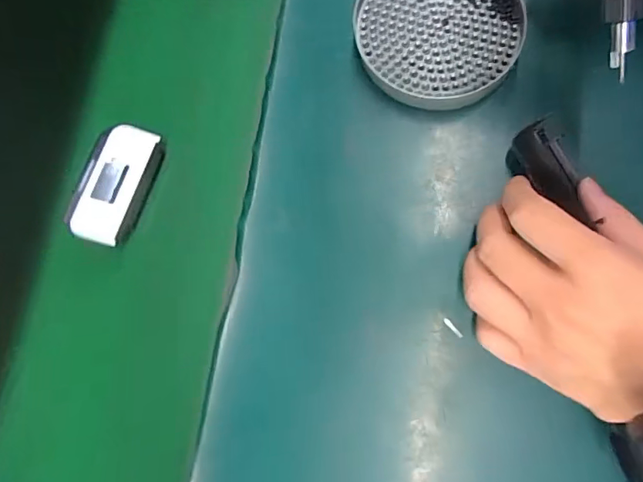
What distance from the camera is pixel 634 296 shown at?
0.21 meters

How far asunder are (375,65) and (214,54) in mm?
148

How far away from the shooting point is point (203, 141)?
417 mm

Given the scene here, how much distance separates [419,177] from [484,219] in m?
0.06

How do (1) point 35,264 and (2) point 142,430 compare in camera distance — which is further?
(1) point 35,264

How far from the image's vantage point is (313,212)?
0.32 m

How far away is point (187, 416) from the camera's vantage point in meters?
0.38

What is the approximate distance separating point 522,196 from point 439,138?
0.286ft

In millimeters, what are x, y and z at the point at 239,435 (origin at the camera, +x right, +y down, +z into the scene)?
(-44, 110, 307)

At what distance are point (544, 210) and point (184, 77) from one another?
306mm

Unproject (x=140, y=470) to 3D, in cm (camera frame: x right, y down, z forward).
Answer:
(-11.3, 14.5, 35.7)

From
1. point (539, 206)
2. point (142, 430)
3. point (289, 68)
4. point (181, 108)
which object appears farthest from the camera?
point (181, 108)

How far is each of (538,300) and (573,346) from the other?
0.085ft

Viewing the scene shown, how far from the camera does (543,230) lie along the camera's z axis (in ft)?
0.75

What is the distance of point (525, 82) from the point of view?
12.66 inches

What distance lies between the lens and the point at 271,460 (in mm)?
307

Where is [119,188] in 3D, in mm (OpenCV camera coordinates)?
(-129, -37, 339)

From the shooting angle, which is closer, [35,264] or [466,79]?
[466,79]

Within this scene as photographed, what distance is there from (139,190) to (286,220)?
0.10 m

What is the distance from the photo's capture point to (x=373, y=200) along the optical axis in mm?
315

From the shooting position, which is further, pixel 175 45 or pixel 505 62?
pixel 175 45

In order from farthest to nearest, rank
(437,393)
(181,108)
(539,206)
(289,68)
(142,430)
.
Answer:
1. (181,108)
2. (142,430)
3. (289,68)
4. (437,393)
5. (539,206)

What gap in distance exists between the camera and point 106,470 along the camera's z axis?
353 millimetres
